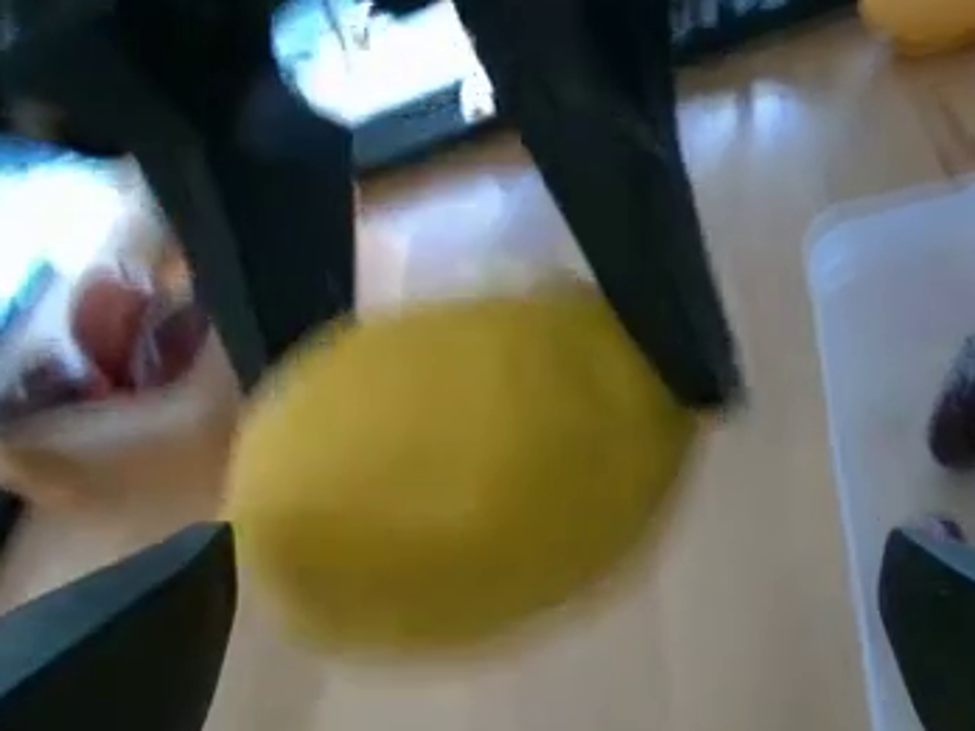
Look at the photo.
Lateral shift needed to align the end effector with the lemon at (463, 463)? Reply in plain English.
The left/right gap between the gripper fingers and the lemon at (463, 463) measures 13 millimeters left.

